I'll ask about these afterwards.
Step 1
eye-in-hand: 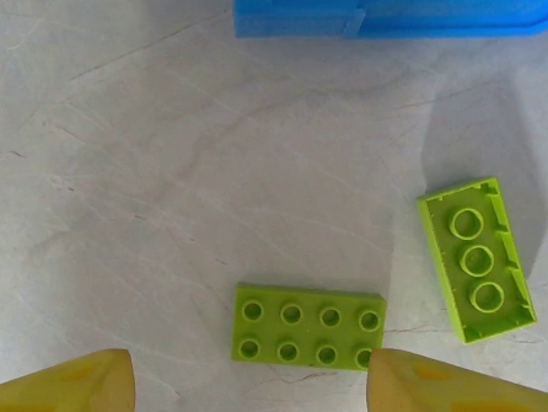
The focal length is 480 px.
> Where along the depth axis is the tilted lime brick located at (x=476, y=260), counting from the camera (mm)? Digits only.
205
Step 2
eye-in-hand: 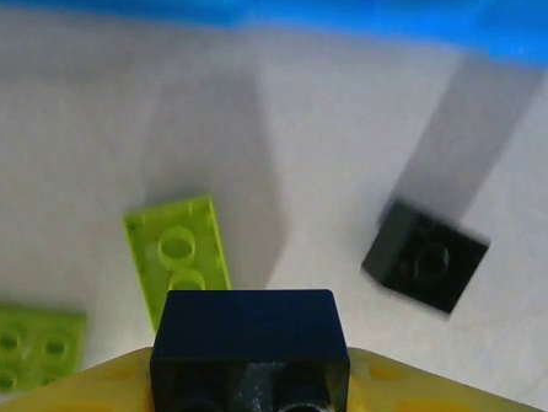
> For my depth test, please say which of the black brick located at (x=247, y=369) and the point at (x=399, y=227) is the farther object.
point at (x=399, y=227)
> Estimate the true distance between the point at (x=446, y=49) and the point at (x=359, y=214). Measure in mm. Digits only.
69
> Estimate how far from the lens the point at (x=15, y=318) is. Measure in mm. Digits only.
166
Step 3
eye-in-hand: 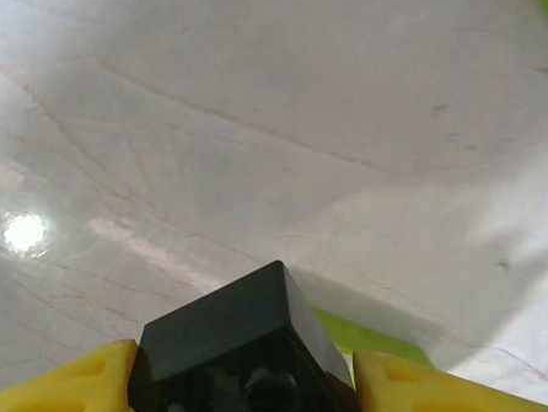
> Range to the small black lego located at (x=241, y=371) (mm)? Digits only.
76
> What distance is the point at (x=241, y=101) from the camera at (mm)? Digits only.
133
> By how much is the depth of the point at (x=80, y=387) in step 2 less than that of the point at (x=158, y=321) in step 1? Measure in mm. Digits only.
137
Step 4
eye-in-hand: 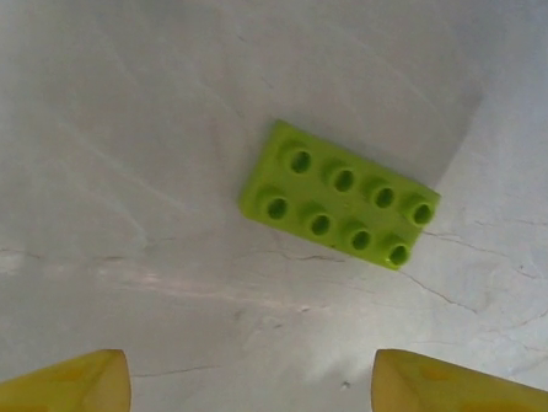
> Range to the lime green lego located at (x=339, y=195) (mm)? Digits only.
157
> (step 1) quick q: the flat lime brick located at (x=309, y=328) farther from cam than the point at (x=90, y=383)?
Yep.
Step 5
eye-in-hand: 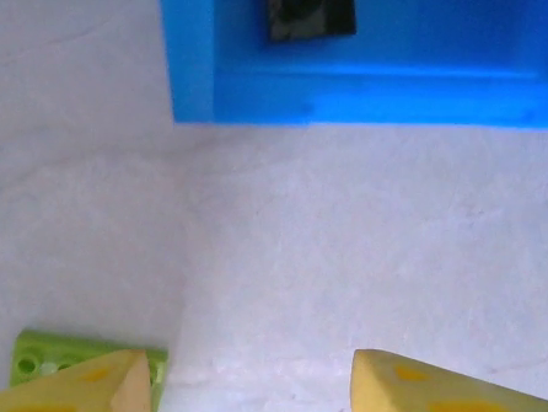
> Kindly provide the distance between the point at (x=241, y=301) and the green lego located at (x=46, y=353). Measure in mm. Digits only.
84
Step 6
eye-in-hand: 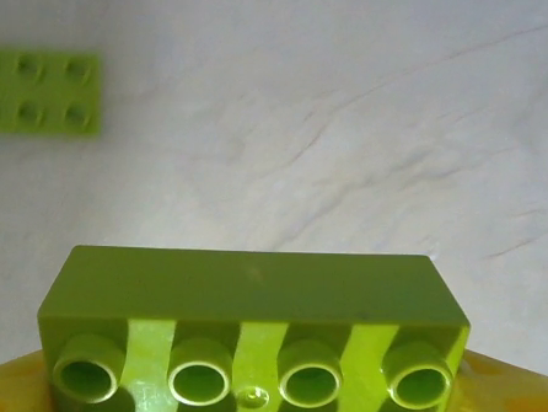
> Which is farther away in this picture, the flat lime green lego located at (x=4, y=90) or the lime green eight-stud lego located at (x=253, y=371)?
flat lime green lego
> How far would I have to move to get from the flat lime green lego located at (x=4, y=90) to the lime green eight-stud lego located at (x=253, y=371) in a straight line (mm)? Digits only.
141
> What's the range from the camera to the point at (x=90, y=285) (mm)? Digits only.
75
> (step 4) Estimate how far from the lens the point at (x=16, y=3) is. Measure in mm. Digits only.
121
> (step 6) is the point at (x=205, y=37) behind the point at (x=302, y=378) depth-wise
Yep.
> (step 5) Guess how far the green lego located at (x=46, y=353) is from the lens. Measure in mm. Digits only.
194
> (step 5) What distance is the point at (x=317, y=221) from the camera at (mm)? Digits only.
211
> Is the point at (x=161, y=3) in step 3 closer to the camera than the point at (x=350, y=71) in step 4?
Yep.
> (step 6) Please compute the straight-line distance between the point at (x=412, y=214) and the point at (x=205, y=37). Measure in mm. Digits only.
122
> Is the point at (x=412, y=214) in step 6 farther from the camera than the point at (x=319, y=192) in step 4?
Yep.
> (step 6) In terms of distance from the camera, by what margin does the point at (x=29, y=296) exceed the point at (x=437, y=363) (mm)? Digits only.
108
